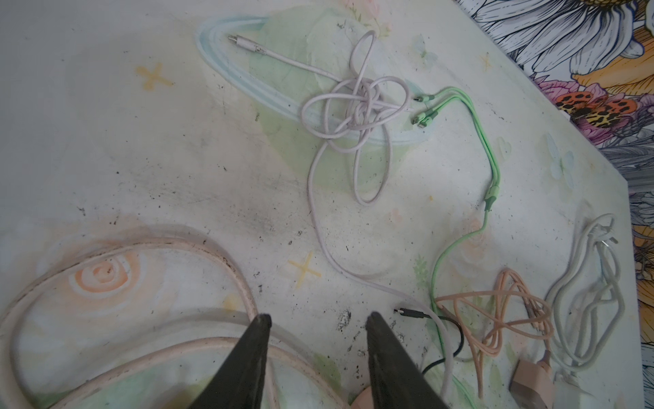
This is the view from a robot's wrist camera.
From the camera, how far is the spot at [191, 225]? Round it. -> about 17 cm
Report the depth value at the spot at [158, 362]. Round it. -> about 15 cm
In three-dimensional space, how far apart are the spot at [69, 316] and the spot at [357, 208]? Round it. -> about 22 cm
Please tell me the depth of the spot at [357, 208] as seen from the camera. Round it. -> about 23 cm
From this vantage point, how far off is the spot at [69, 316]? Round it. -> about 14 cm
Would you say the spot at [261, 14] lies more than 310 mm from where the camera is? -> no
